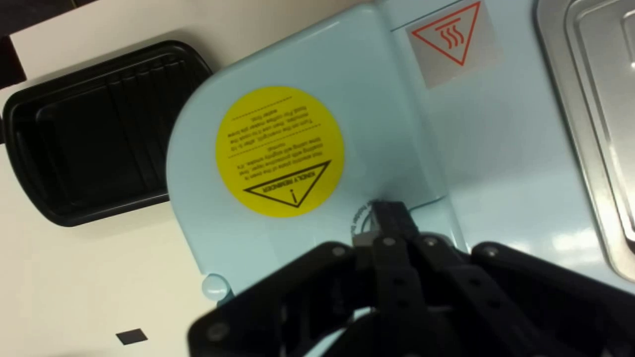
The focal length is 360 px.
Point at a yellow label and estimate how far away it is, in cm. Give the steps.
Location: (279, 139)
Opposite edges: (279, 87), (279, 216)
Apparent size = 216 - 87 = 129 px
True size ~ 6.4 cm
Distance = focal length * true size / apparent size = 360 * 6.4 / 129 = 17.9 cm
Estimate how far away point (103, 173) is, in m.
0.425
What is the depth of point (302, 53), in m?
0.167
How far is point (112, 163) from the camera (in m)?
0.421
